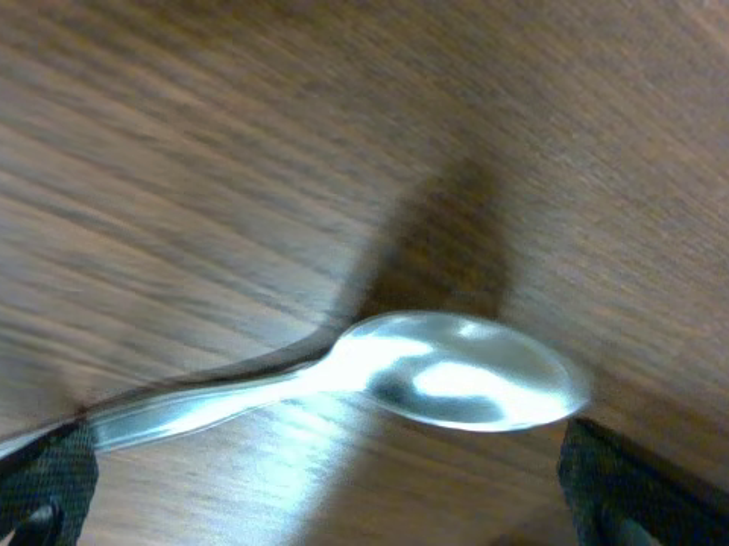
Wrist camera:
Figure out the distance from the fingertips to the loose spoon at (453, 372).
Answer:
29mm.
